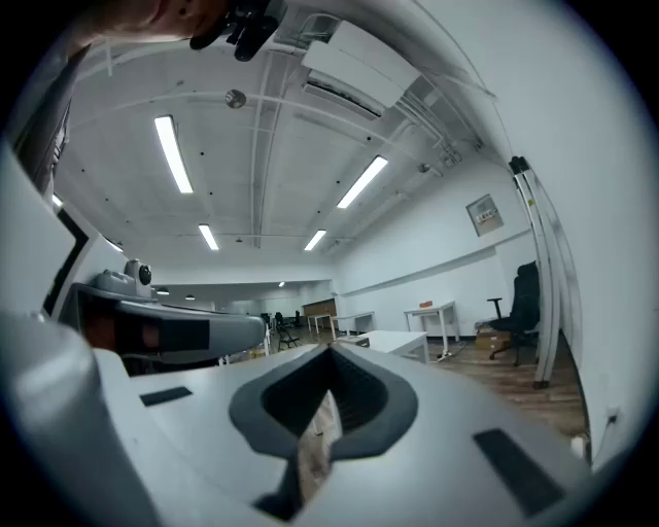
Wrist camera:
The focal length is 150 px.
camera range to the point at (437, 229) ... 2.54 m
the point at (471, 306) distance from lens ... 2.08 m
lens-to-point at (231, 175) distance ... 2.36 m
camera range to the point at (231, 169) ... 2.23 m
the point at (313, 162) depth value ... 2.37 m
viewer distance to the point at (360, 180) ... 2.17 m
